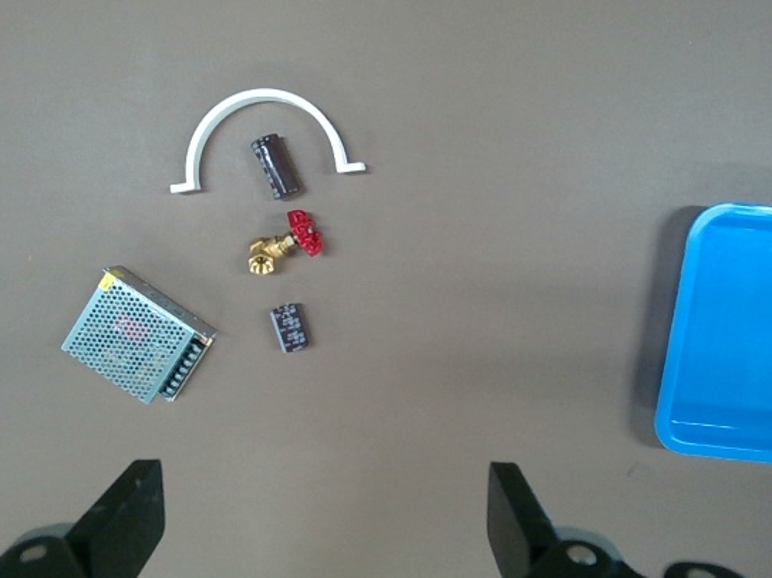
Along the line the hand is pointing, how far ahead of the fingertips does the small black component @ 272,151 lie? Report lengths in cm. 40.2 cm more.
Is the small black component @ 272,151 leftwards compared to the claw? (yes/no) yes
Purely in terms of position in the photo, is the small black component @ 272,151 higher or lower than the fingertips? In the photo, the small black component @ 272,151 appears higher than the fingertips.
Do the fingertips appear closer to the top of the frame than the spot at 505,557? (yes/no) Yes.
